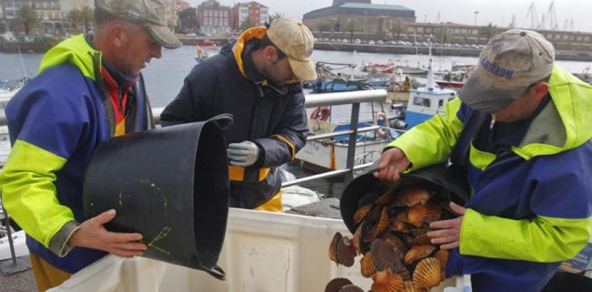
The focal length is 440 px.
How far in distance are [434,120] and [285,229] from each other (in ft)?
2.70

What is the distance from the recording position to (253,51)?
2426 mm

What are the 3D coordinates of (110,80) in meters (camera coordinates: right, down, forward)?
(-0.69, -0.24, 1.63)

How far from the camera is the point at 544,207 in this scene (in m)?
1.30

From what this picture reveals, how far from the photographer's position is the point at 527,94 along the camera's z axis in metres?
1.40

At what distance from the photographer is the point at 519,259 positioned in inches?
54.8

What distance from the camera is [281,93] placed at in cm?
249

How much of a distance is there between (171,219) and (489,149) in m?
1.15

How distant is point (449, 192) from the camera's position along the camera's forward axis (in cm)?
172

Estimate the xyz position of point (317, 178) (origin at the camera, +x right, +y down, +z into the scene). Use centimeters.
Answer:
(21, 32, 432)

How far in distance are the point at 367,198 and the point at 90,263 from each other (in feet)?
3.74

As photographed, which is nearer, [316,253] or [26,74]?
[316,253]

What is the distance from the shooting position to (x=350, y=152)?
4491 millimetres

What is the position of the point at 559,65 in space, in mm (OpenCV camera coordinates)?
(910, -279, 1513)

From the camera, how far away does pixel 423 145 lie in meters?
1.83

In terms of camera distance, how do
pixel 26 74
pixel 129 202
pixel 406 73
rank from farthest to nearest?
pixel 406 73 → pixel 26 74 → pixel 129 202

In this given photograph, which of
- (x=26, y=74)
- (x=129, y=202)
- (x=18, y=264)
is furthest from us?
(x=26, y=74)

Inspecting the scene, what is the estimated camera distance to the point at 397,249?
5.35ft

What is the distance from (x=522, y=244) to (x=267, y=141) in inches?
57.4

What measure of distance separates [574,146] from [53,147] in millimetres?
1588

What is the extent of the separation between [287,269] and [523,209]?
1109 millimetres

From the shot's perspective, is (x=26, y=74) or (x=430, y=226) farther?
(x=26, y=74)
